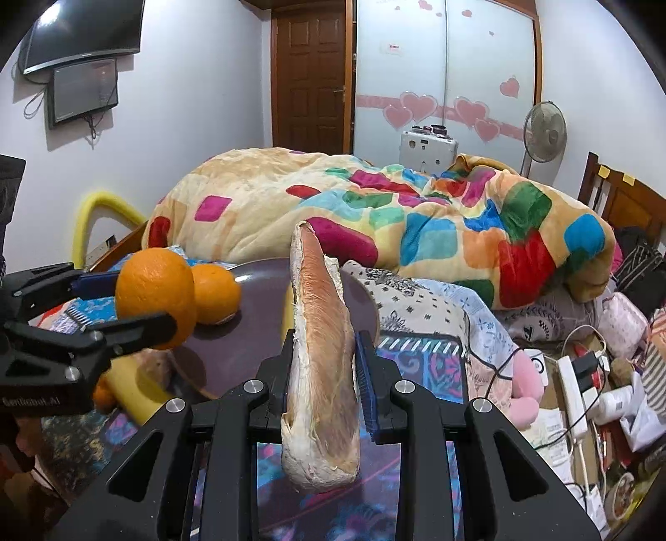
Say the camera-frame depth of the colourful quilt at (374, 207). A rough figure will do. ~23 inches
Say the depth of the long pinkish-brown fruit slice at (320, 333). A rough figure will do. ~3 inches
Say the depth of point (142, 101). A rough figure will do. ~37 inches
